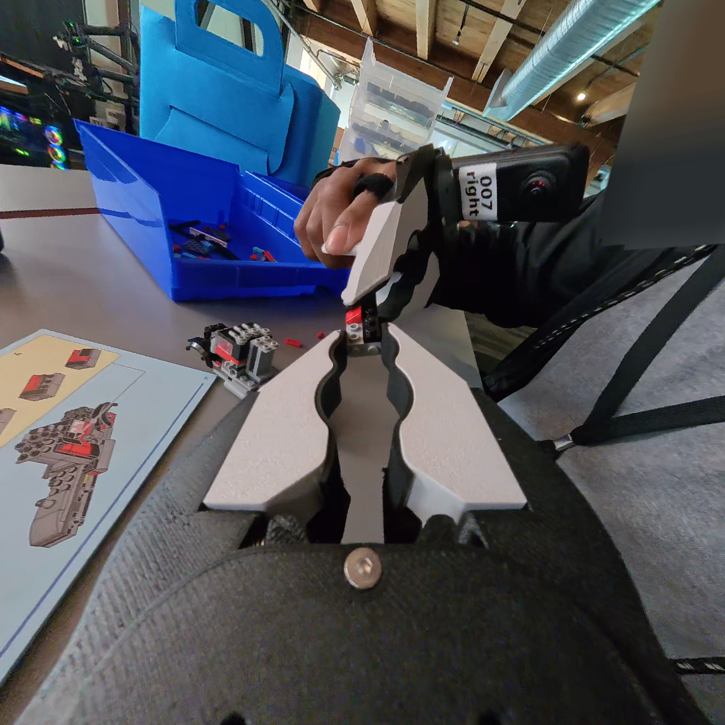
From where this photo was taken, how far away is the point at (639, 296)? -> 9.3 inches
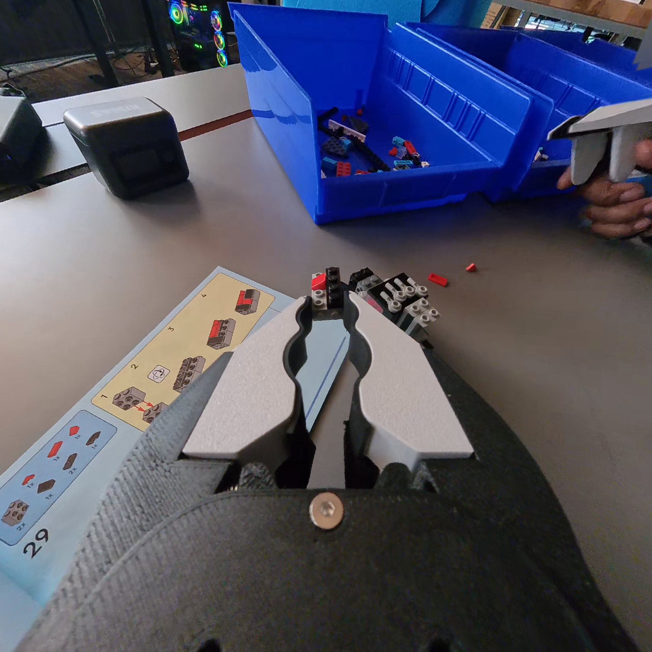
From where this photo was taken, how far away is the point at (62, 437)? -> 5.7 inches
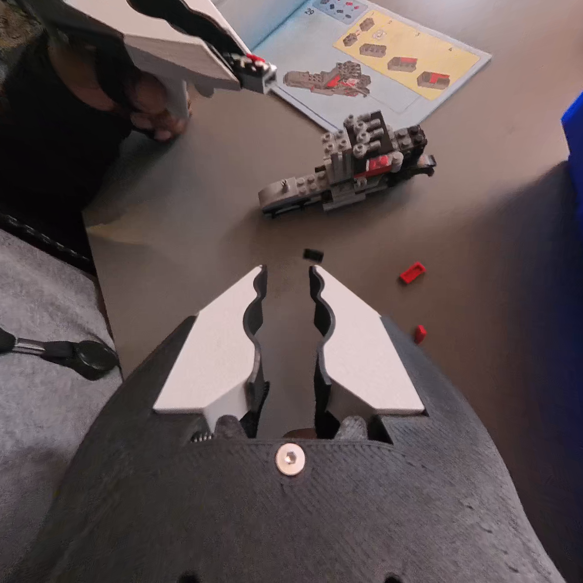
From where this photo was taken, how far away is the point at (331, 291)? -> 4.4 inches
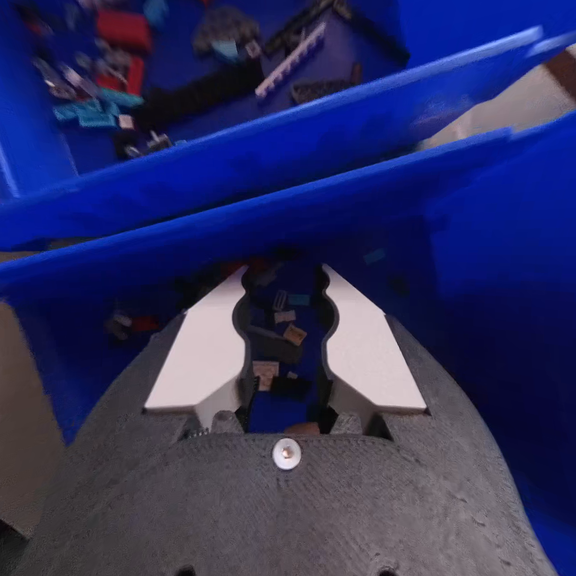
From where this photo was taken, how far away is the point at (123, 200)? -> 4.5 inches
